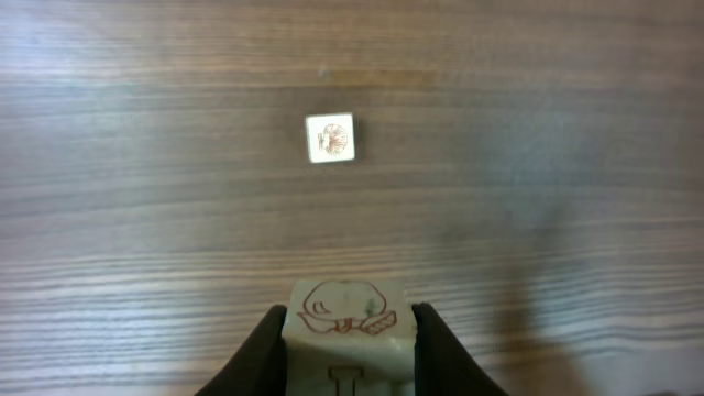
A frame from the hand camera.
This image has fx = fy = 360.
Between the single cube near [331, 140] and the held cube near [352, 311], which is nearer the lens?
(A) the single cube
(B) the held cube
(B)
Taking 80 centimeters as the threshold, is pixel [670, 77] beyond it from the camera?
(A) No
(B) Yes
(A)
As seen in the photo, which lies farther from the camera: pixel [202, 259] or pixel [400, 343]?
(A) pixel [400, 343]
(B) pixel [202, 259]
(B)
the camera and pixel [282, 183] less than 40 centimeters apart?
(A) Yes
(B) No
(A)
